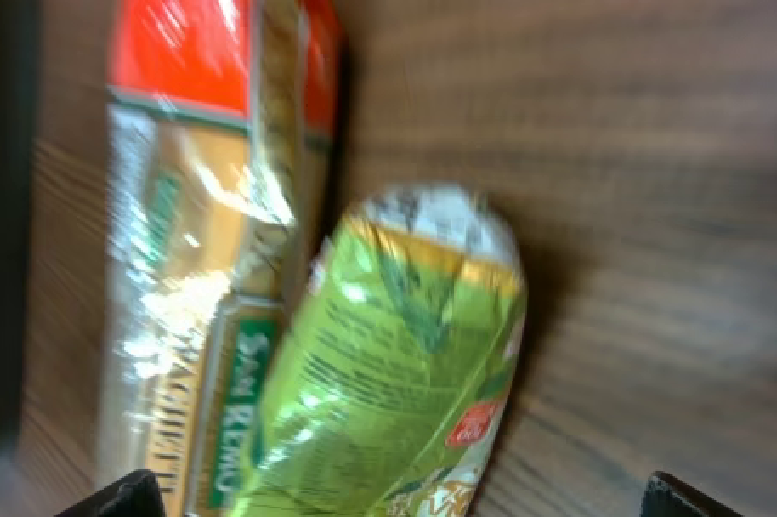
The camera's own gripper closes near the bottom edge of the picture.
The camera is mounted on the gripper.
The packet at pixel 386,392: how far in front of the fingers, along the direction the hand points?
Ignoring sideways offset, the packet at pixel 386,392 is ahead of the fingertips along the gripper's pointing direction by 30 mm.
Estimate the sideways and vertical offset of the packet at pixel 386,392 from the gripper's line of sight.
The in-plane displacement between the gripper axis and the packet at pixel 386,392 amounts to 2 mm to the left and 3 mm up.
